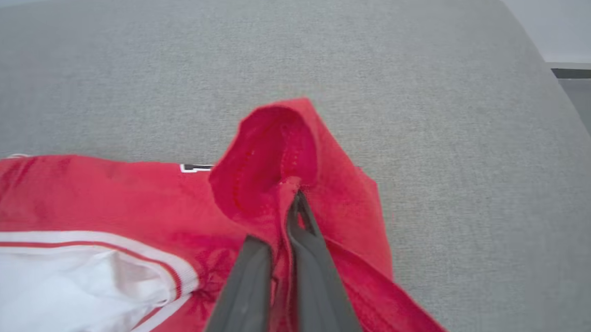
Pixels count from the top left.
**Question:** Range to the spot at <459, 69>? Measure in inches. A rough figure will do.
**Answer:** ~11 in

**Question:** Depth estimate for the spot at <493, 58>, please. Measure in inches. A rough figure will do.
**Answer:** ~11 in

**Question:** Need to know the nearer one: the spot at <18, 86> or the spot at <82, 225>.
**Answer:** The spot at <82, 225>

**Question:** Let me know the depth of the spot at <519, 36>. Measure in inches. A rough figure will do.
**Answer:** ~13 in

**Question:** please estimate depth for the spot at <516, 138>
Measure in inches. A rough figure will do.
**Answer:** ~9 in

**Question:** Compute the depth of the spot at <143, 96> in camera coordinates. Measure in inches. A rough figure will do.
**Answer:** ~10 in

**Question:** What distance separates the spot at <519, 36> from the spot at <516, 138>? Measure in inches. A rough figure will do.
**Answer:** ~7 in

